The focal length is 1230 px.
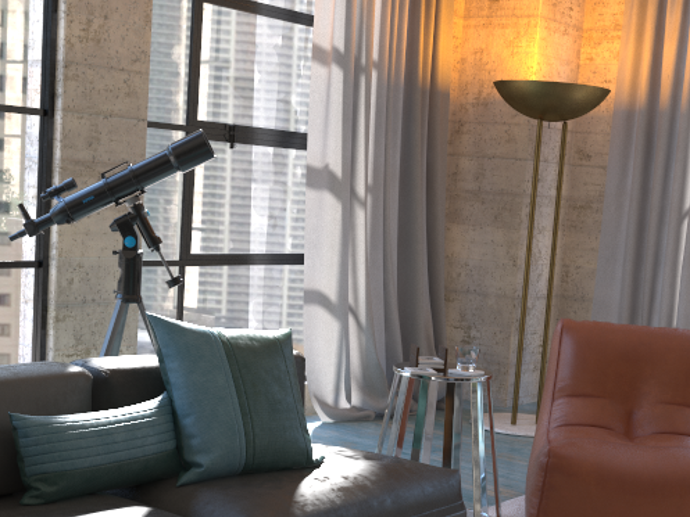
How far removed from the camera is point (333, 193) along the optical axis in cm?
634

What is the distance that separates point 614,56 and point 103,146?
3.31 m

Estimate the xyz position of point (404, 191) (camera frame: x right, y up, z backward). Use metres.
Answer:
(0.33, 0.36, -6.79)

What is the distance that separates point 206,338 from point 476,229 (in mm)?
3863

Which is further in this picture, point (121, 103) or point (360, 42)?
point (360, 42)

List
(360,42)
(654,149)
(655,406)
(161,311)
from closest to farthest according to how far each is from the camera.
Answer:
1. (655,406)
2. (161,311)
3. (360,42)
4. (654,149)

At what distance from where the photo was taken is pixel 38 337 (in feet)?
17.3

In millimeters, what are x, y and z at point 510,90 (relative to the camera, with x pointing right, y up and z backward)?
(848, 858, -6339)

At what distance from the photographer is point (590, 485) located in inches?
170

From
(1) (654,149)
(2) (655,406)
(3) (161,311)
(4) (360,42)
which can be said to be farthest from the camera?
(1) (654,149)

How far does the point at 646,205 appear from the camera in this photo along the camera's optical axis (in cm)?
700

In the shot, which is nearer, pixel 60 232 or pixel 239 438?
pixel 239 438

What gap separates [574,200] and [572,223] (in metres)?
0.14

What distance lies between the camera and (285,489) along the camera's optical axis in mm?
3433

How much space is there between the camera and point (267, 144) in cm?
624

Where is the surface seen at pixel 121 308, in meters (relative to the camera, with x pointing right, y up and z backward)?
(-0.84, -0.19, -4.71)

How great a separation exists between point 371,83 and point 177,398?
3.19m

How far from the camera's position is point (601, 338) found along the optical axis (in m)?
4.93

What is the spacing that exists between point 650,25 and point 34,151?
3544mm

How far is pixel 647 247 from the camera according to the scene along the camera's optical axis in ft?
22.5

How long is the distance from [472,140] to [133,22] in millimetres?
2496

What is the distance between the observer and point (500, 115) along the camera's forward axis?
717 cm

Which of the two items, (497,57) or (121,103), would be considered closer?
(121,103)
